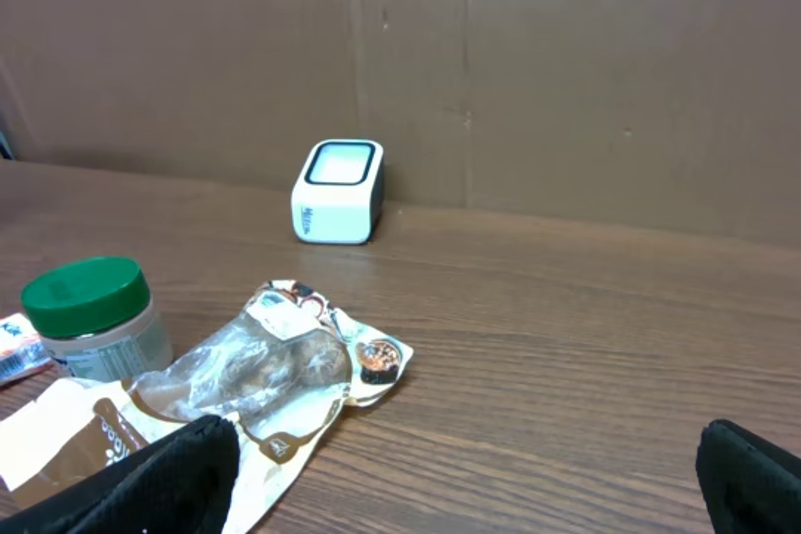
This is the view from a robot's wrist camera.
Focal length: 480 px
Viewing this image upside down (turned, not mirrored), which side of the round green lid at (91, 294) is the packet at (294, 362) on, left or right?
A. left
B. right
A
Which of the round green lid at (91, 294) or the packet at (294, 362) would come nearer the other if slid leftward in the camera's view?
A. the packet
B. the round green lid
A
